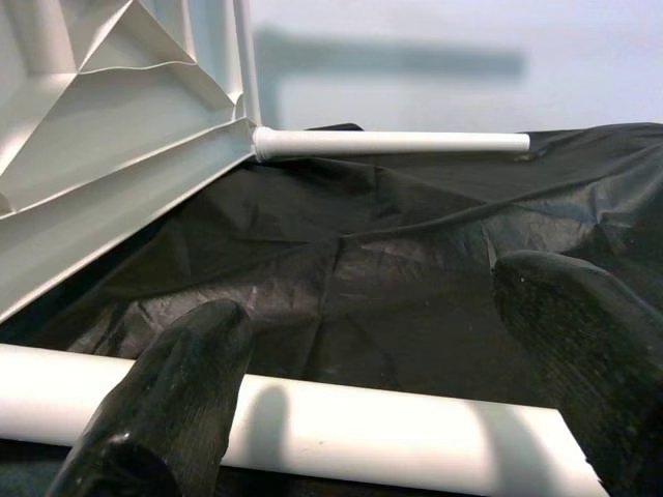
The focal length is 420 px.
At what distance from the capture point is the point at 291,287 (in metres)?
0.264

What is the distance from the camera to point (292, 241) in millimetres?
321

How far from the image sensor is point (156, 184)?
0.365 m

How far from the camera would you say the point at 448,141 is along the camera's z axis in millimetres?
470

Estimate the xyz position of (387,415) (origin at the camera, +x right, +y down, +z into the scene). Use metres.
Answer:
(0.019, 0.058, 0.141)

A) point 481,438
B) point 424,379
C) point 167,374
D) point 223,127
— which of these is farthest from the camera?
point 223,127

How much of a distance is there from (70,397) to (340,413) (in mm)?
92

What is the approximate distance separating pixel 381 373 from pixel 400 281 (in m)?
0.088

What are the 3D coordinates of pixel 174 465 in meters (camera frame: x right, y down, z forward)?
(-0.023, 0.033, 0.062)

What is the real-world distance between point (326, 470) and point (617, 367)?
10.4 cm

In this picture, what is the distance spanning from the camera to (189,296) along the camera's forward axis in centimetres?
24.9

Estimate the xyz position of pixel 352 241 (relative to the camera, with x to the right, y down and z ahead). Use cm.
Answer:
(1.4, -0.1, 29.7)

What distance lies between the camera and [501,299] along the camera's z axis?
0.328 ft

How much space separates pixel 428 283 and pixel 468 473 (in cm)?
14.3

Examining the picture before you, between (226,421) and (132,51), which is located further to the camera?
(132,51)

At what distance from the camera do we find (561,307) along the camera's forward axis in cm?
7.6

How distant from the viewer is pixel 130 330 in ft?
0.698

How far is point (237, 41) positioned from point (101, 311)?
0.372 meters

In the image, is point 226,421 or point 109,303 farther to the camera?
point 109,303

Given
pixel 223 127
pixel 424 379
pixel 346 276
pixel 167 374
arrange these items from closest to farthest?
pixel 167 374 < pixel 424 379 < pixel 346 276 < pixel 223 127

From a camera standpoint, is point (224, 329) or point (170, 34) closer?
point (224, 329)

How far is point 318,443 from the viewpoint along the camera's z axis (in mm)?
137
